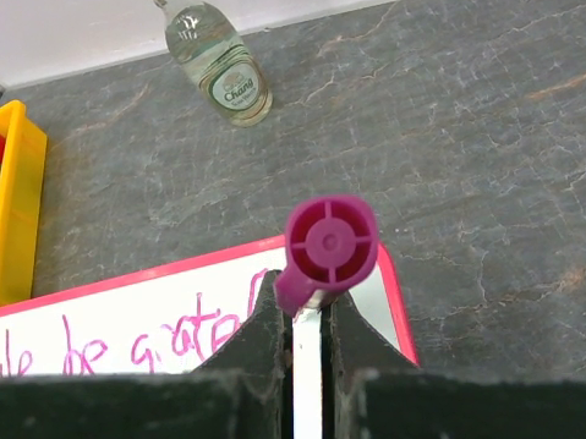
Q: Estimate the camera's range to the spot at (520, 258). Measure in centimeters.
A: 34.0 centimeters
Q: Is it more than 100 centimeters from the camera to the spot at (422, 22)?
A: no
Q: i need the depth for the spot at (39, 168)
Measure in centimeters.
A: 64.6 centimeters
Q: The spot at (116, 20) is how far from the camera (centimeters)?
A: 68.7 centimeters
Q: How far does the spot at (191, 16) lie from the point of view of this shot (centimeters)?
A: 43.8 centimeters
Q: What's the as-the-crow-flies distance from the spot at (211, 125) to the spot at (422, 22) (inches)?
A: 10.2 inches
